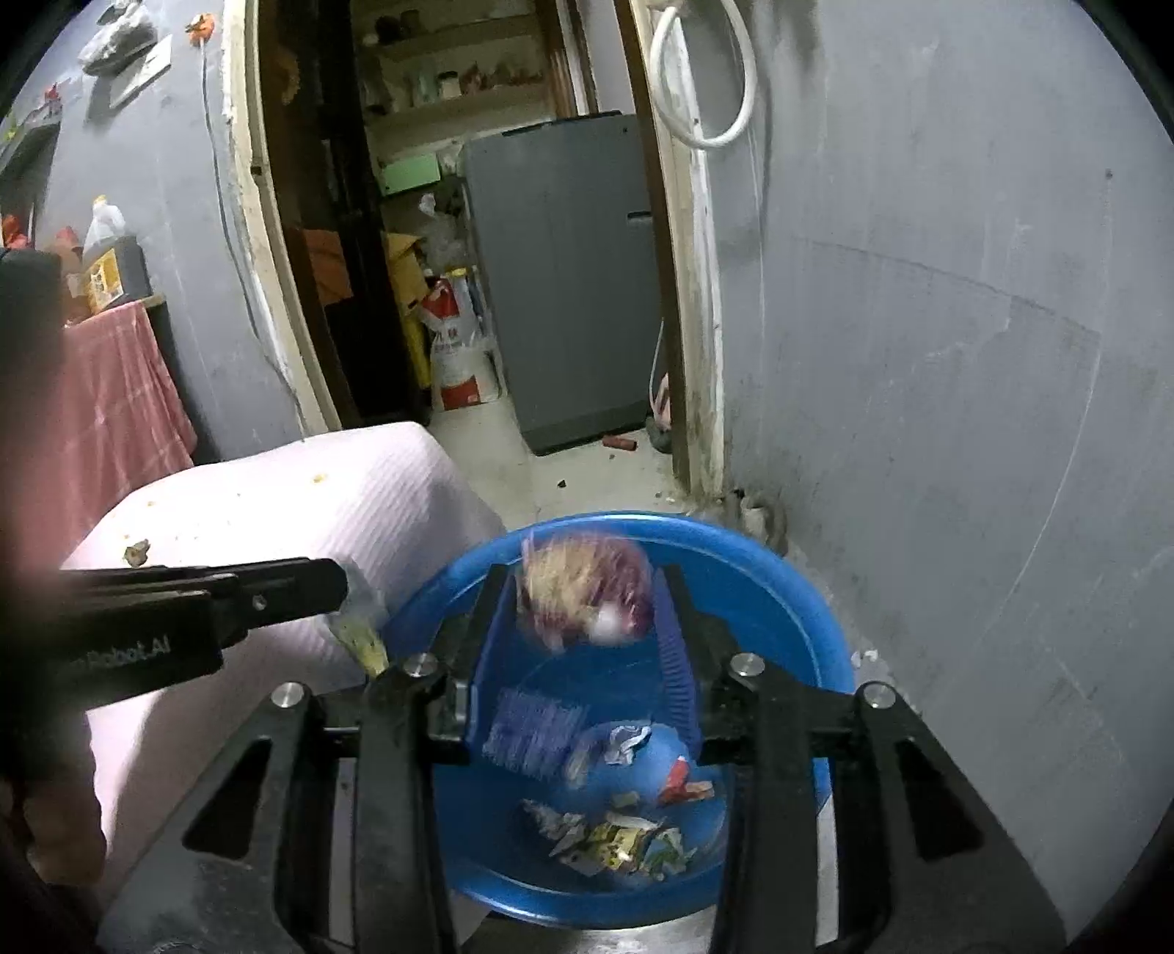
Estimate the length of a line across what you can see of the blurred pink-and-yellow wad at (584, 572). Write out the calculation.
True size ~ 3.1 cm
Edge pixels: (584, 530), (586, 642)
Size in the image = sqrt((586 - 584)**2 + (642 - 530)**2) = 112 px
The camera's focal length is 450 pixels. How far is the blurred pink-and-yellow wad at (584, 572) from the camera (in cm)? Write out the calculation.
Depth = focal length * true size / size in the image = 450 * 3.1 / 112 = 12.5 cm
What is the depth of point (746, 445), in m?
0.866
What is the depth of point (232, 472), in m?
0.309
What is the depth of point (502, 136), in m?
0.792
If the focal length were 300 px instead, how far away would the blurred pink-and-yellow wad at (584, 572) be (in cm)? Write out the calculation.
Depth = focal length * true size / size in the image = 300 * 3.1 / 112 = 8.3 cm
